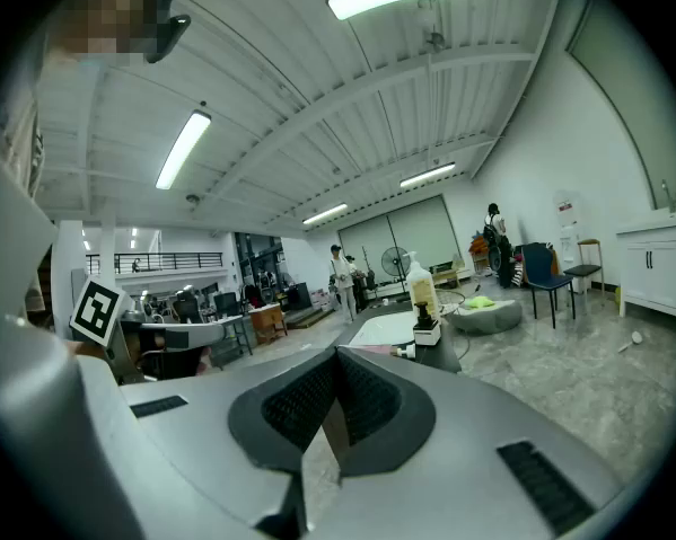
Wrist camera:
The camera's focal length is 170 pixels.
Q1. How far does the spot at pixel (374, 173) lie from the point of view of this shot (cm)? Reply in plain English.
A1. The camera is separated from the spot at pixel (374, 173) by 324.3 centimeters.

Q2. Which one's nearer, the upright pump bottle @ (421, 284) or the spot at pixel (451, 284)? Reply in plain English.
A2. Out of the upright pump bottle @ (421, 284) and the spot at pixel (451, 284), closest to the camera is the upright pump bottle @ (421, 284).

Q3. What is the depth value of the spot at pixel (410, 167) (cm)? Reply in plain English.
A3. In this image, the depth of the spot at pixel (410, 167) is roughly 302.5 centimeters.

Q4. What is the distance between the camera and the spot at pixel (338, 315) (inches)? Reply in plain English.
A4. The spot at pixel (338, 315) sits 182.8 inches from the camera.

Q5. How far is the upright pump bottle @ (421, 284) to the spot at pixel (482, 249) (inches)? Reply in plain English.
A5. Measured in 3D, the distance from the upright pump bottle @ (421, 284) to the spot at pixel (482, 249) is 178.2 inches.

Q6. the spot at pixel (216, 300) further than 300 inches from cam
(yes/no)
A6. No.

